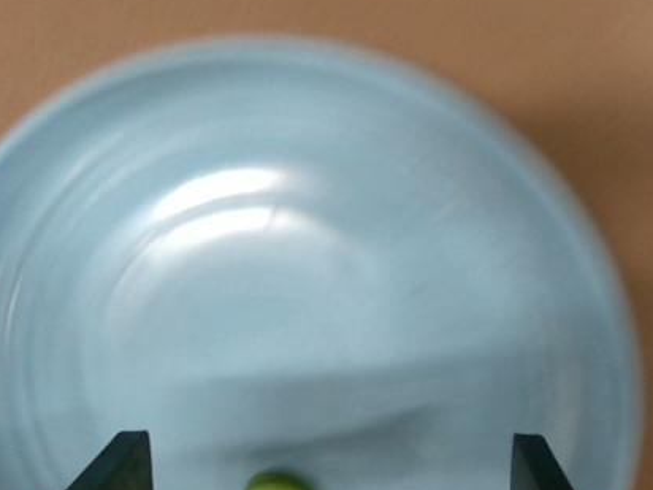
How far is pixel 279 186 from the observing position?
6.97 inches

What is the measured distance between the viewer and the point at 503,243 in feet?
0.548

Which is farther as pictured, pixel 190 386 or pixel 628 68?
pixel 190 386

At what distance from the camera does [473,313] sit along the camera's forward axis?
0.574 feet

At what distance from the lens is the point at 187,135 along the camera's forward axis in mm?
175

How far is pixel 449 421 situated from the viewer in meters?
0.181

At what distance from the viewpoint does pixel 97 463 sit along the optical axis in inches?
5.33

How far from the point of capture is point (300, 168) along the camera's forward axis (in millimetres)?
175

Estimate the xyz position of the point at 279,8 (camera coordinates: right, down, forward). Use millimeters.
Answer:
(-13, -67, 174)

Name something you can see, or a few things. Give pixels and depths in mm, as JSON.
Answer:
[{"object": "blue plate", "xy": [252, 246], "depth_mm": 182}]

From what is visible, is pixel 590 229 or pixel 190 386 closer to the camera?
pixel 590 229

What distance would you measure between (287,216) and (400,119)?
43 mm

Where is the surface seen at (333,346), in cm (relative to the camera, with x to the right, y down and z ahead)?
(0.2, 3.0, 18.3)

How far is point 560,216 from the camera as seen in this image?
0.482ft

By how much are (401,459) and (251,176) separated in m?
0.096

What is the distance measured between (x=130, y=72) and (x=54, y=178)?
42 mm
